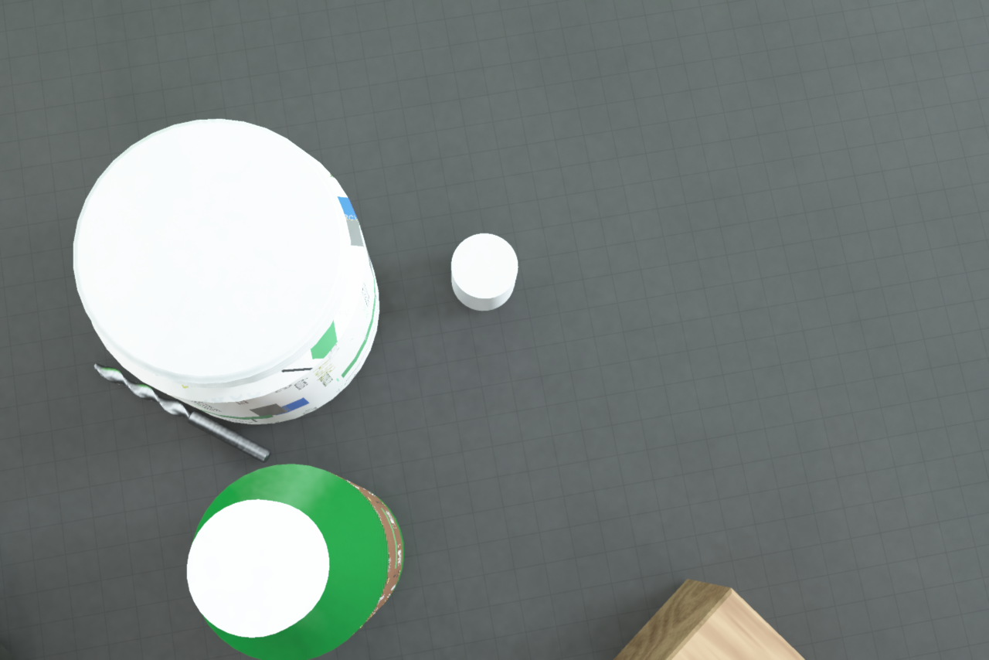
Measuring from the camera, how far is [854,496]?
16.67 inches

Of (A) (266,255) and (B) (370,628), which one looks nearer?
(A) (266,255)

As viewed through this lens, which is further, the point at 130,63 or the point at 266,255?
the point at 130,63

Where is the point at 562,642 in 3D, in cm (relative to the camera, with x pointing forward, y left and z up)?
(41.0, -2.5, -11.4)

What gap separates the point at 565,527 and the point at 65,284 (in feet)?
0.688

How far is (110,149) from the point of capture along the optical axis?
437 millimetres

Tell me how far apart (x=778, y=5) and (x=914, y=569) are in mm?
228

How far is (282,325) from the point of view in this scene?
0.330 metres

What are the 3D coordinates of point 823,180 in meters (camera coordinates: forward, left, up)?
(0.445, -0.130, 0.059)

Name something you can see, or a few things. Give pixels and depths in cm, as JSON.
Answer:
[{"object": "bottle", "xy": [293, 562], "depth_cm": 25.2}]

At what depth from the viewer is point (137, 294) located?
12.98 inches

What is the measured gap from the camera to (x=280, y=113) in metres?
0.442

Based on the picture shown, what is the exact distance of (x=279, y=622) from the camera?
0.250 metres

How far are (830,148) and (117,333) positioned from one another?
0.280 m

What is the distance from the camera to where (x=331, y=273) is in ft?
1.092

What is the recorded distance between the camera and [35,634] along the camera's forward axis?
0.405m
